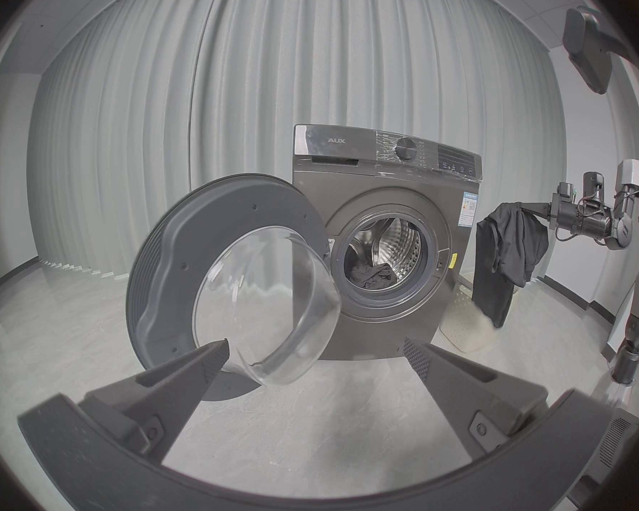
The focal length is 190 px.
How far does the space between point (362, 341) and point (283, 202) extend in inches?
23.88

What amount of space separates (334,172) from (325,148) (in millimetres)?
64

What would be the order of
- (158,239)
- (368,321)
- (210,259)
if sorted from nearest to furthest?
(158,239)
(210,259)
(368,321)

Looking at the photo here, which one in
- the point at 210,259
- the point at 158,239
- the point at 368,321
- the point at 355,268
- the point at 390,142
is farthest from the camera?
the point at 355,268

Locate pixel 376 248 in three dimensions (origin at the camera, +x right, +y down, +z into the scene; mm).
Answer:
(263, -31, 842)

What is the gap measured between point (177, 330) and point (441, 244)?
69.5 centimetres

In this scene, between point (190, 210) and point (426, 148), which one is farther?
point (426, 148)

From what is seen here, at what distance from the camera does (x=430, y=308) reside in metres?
0.634

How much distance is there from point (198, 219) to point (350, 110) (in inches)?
41.16

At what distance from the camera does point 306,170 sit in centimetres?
45.3

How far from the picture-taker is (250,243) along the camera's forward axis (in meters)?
0.271

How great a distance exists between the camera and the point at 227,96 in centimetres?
72.0

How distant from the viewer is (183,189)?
2.869ft

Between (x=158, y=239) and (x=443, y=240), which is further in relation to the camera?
(x=443, y=240)

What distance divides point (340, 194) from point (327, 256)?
0.171 metres

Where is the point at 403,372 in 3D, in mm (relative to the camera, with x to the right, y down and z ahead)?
(353, 493, 671)

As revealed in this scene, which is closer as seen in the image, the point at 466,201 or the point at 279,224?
the point at 279,224

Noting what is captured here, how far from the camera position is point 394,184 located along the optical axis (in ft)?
1.538

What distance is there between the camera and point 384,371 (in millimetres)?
686

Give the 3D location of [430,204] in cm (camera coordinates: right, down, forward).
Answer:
(33.2, -15.0, 49.6)

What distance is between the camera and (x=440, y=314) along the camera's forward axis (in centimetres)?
65.1

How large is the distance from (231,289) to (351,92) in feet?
3.733

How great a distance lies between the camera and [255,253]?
273 mm
